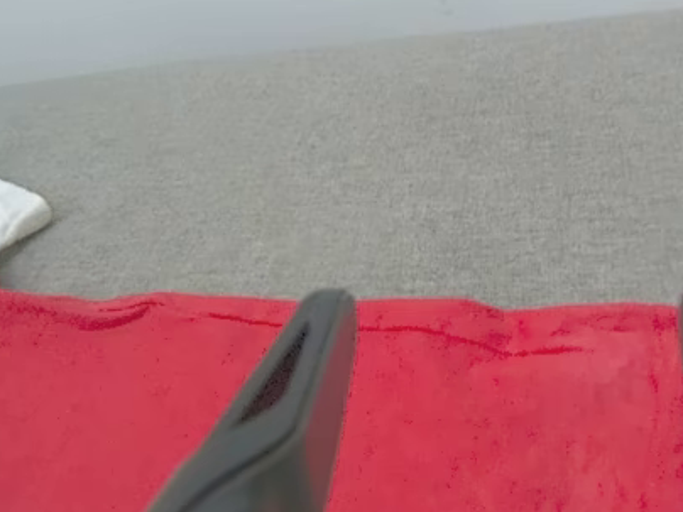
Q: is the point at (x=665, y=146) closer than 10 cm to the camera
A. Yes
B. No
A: B
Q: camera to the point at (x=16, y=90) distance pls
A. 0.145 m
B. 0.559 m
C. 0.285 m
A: B
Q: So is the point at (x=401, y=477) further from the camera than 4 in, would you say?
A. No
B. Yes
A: B
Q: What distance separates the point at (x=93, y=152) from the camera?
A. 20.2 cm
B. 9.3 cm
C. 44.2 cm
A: C
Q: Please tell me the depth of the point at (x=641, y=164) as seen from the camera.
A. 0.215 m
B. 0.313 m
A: B
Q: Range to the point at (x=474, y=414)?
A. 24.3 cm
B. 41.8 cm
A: A
